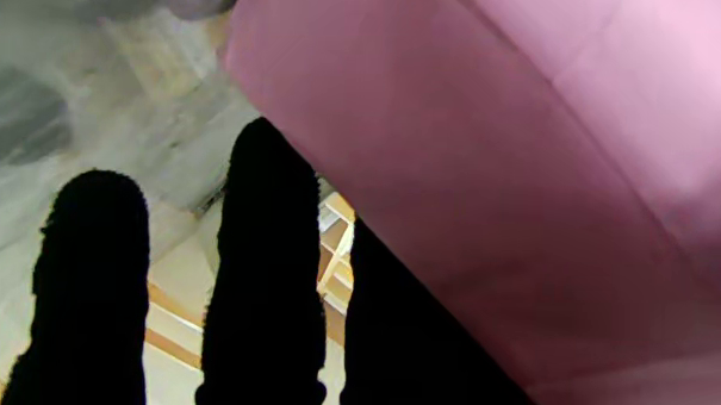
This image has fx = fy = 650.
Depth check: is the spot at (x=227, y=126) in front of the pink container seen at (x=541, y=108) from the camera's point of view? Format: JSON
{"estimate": false}
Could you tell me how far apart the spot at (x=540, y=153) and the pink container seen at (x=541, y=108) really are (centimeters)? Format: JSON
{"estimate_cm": 0.6}
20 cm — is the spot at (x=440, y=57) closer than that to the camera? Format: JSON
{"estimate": true}
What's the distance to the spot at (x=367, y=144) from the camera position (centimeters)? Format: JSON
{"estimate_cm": 8.6}
